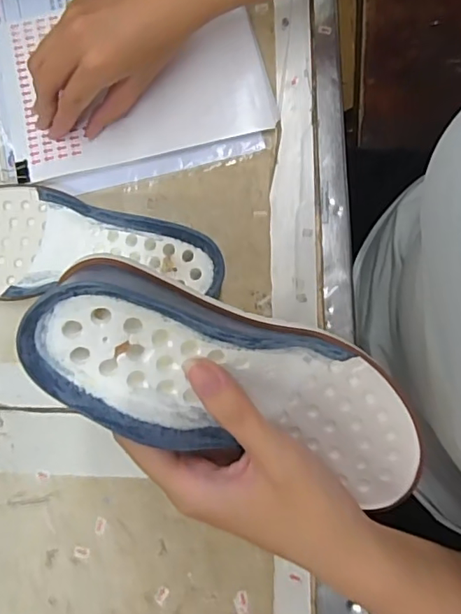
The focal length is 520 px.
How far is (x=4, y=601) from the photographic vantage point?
38.9 centimetres

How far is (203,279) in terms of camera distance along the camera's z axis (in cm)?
35.2

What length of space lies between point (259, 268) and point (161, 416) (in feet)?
0.580

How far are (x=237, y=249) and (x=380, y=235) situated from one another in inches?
6.47

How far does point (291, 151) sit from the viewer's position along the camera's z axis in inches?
16.10

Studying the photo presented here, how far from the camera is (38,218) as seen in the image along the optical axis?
1.322 ft

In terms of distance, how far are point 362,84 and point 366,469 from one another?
53.5 centimetres

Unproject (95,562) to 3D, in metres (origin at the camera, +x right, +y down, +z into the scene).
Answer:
(-0.095, 0.176, 0.393)

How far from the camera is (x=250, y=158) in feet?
1.332

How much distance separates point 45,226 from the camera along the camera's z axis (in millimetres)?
401

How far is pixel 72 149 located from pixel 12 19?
137 mm

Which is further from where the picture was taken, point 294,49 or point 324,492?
point 294,49

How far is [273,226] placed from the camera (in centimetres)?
40.5

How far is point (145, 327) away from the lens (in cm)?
23.8

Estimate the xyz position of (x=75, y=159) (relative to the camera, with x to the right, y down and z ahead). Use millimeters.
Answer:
(-125, -120, 406)

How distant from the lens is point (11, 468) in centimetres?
40.0

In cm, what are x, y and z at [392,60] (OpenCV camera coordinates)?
(22.1, -33.9, 67.9)

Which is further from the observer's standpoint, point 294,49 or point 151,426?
point 294,49

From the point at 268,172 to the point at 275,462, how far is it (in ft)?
0.767

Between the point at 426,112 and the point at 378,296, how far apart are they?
35.0cm
